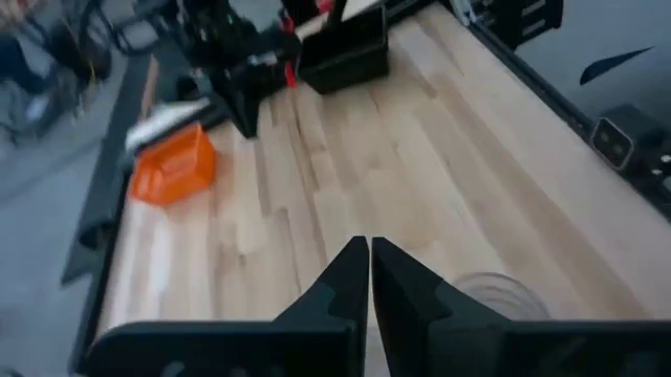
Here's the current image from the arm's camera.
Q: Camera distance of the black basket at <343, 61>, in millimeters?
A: Approx. 526 millimeters.
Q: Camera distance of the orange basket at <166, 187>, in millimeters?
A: Approx. 591 millimeters.
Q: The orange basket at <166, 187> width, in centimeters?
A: Approx. 16.4 centimeters.
